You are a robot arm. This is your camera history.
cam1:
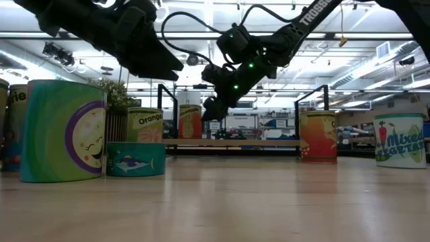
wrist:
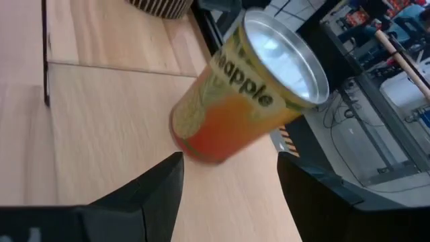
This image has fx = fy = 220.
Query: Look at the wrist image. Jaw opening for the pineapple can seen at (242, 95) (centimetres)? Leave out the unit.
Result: 6.2
